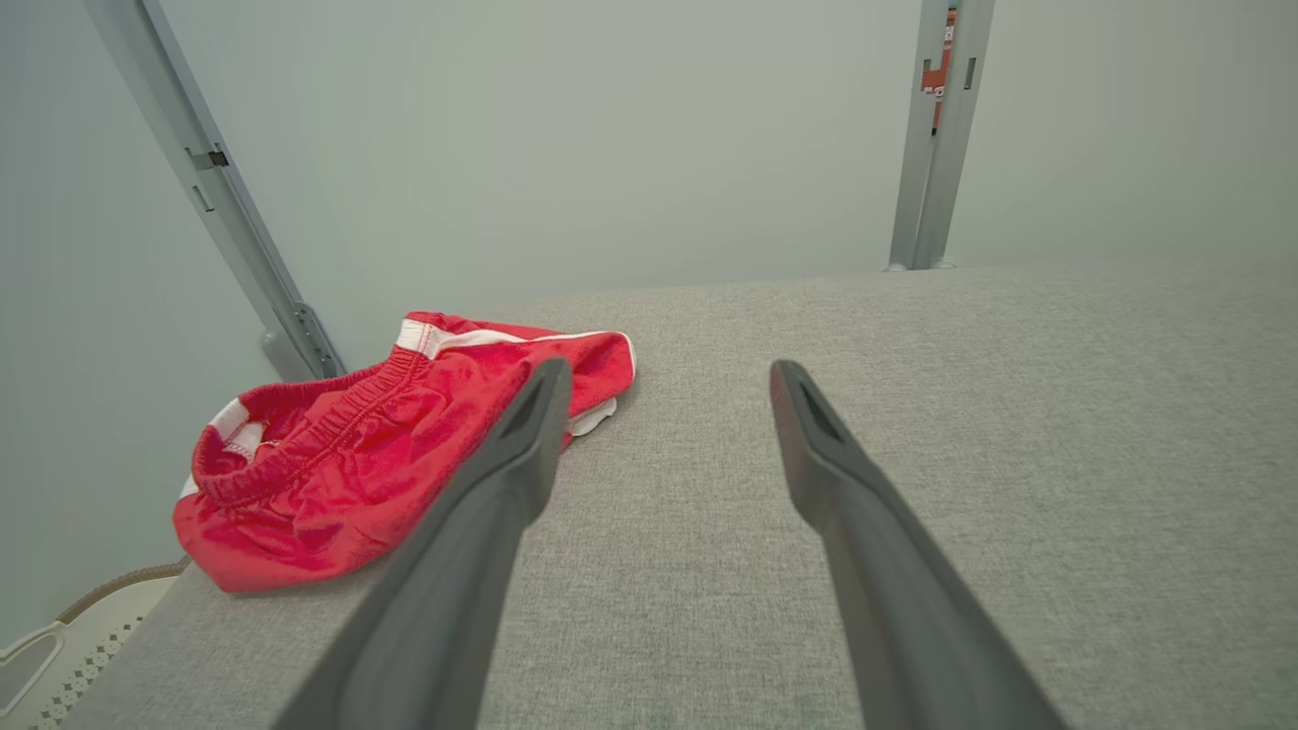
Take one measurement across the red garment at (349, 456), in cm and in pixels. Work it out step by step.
True size ≈ 24.6 cm
Edge pixels: (179, 538), (611, 332)
Apparent size = √((611 - 179)² + (538 - 332)²) = 479 px
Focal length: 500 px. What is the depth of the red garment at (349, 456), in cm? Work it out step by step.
Distance from the camera = focal length · true size / apparent size = 500 · 24.6 / 479 = 25.7 cm
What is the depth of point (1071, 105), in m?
0.576
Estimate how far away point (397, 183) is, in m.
0.705
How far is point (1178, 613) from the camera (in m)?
0.163
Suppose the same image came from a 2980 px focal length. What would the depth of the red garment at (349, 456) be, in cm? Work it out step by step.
Distance from the camera = focal length · true size / apparent size = 2980 · 24.6 / 479 = 153.0 cm
